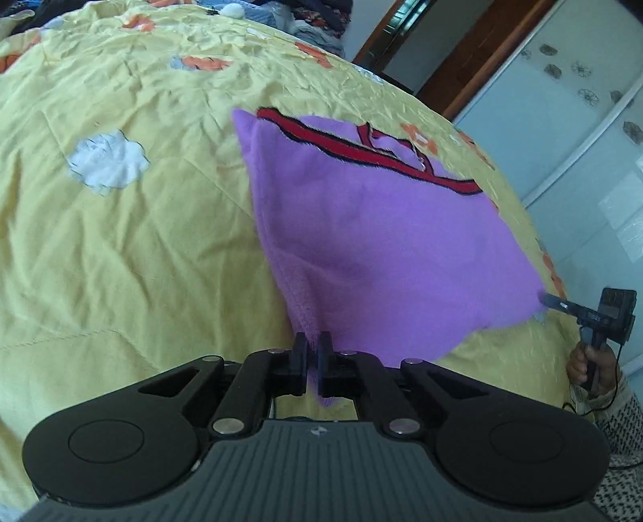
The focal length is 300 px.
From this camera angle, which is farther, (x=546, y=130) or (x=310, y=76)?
(x=546, y=130)

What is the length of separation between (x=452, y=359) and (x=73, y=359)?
268mm

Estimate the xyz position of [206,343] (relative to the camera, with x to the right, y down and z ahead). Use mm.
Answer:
(-60, 40, 153)

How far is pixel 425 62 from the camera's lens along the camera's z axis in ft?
10.46

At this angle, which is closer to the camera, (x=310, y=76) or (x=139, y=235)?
(x=139, y=235)

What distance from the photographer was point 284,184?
0.797ft

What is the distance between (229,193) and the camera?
0.22 meters

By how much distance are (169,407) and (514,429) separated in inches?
3.34

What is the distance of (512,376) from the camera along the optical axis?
0.27 meters

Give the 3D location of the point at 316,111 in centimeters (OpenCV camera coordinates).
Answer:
(0.0, -22.0, 37.4)

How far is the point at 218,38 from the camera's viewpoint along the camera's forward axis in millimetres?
392

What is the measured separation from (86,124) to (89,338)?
0.19 metres

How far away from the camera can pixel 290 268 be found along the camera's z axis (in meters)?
0.20

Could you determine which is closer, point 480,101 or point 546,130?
point 546,130

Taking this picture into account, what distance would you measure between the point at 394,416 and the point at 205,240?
163 millimetres

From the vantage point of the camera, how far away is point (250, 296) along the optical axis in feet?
0.60

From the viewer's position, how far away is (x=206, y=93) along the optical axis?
0.924 feet

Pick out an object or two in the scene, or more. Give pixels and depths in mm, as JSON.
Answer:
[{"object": "yellow bedsheet", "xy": [133, 249], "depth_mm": 157}, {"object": "purple garment", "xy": [386, 241], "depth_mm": 259}]
